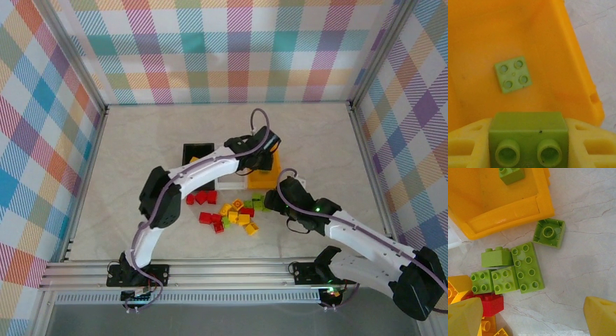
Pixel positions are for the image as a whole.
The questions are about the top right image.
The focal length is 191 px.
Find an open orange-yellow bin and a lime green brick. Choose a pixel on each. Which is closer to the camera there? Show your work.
Open orange-yellow bin: at (569, 32), depth ≈ 14.9 cm
Lime green brick: at (527, 126), depth ≈ 7.8 cm
Compare the depths: 7.8 < 14.9
Closer to the camera: lime green brick
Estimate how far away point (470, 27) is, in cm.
20.7
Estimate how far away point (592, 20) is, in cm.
24.3
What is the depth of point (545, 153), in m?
0.08
